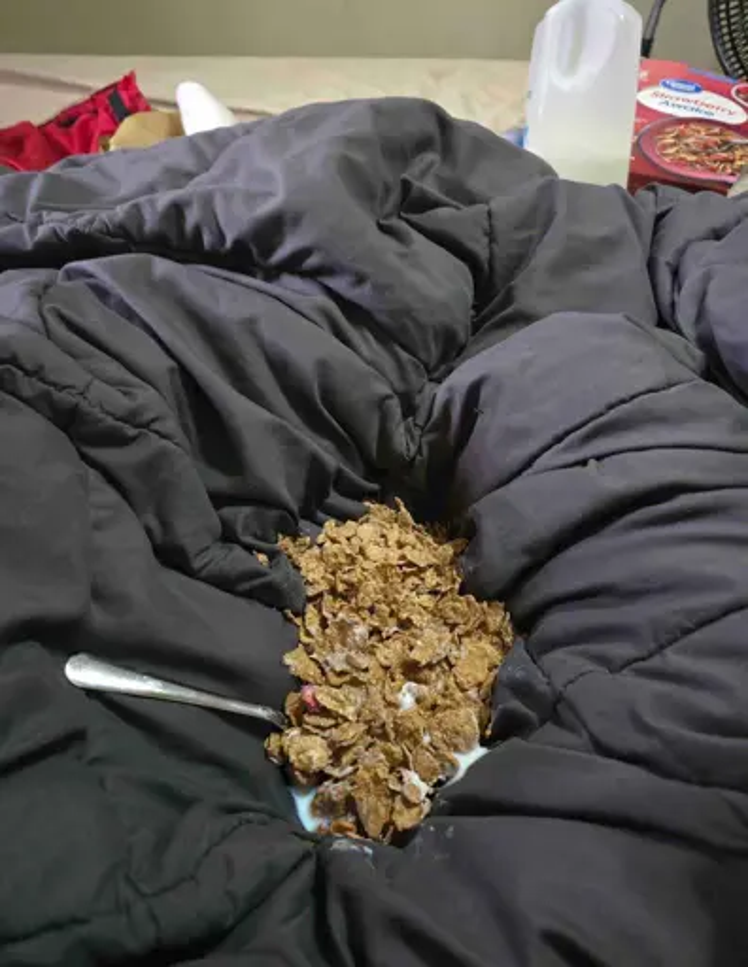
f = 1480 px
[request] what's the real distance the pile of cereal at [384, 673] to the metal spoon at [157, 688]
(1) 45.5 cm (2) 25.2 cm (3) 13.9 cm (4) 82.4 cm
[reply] 3
